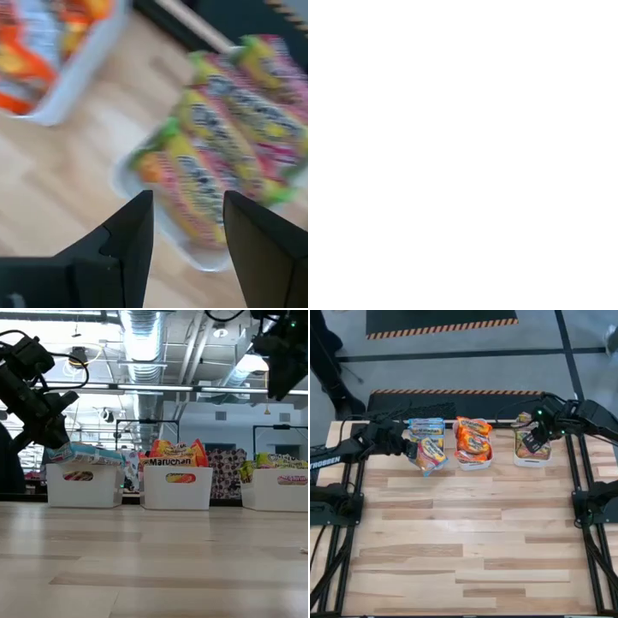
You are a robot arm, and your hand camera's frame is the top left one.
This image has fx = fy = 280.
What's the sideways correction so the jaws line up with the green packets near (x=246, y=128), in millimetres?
right 65 mm

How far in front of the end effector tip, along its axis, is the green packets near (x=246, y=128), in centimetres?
15.2 cm

